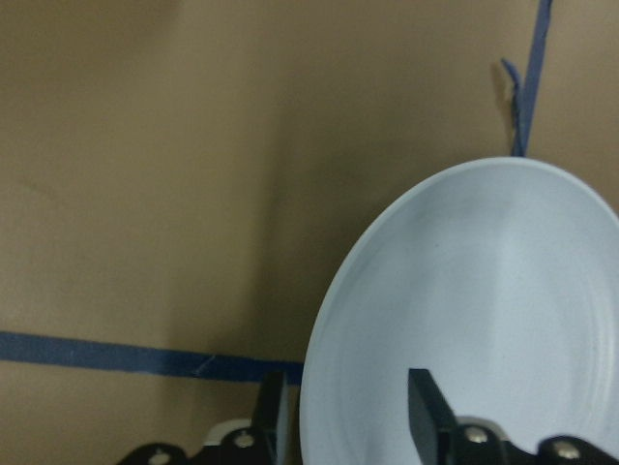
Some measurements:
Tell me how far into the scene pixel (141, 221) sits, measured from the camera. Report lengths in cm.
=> approx. 17.8cm
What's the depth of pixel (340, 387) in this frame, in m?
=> approx. 0.201m
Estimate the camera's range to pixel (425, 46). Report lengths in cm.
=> approx. 22.0cm
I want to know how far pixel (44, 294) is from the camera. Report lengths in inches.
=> approx. 6.6in
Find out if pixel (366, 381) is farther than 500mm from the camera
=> no
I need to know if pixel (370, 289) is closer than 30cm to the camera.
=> yes
